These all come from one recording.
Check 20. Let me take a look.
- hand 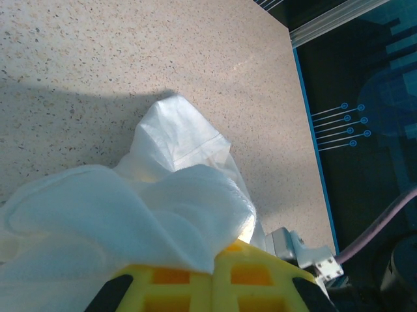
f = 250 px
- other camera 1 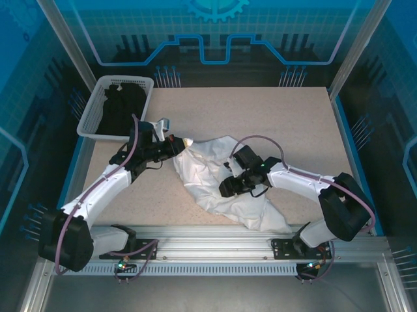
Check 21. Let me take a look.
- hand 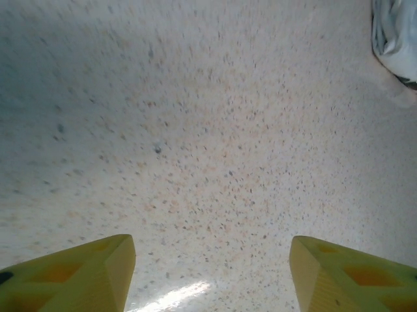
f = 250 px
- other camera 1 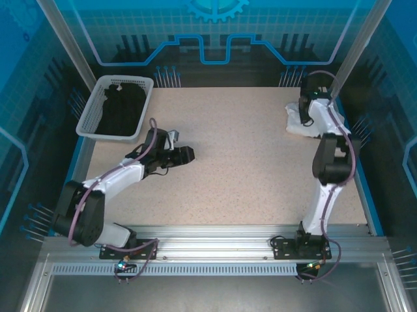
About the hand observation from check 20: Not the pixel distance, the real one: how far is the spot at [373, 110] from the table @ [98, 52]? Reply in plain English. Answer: The distance of the spot at [373, 110] from the table @ [98, 52] is about 68.3 cm.
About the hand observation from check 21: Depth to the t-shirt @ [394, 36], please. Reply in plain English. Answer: In camera coordinates, the t-shirt @ [394, 36] has a depth of 39.6 cm.
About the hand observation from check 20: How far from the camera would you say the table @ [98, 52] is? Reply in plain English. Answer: The range from the camera to the table @ [98, 52] is 28.7 cm.
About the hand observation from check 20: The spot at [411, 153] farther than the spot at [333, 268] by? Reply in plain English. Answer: The additional distance from the camera to the spot at [411, 153], beyond the spot at [333, 268], is 40.2 cm.
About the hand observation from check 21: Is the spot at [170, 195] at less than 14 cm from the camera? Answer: No
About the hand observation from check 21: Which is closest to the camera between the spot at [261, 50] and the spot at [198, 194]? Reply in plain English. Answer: In the depth comparison of the spot at [261, 50] and the spot at [198, 194], the closer one is the spot at [198, 194].
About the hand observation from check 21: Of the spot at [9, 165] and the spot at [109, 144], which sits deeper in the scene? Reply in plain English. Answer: In terms of distance to the camera, between the spot at [9, 165] and the spot at [109, 144] the larger belongs to the spot at [109, 144].
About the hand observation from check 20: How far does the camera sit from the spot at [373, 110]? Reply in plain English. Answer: The distance between the lens and the spot at [373, 110] is 66.9 cm.
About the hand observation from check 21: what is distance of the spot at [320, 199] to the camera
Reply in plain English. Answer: The spot at [320, 199] appears at a camera distance of 30.1 cm.
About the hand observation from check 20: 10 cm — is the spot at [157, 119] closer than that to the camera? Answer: No
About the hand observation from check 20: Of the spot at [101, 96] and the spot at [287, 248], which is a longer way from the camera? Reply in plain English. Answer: As for the spot at [101, 96] and the spot at [287, 248], the farther away is the spot at [101, 96].
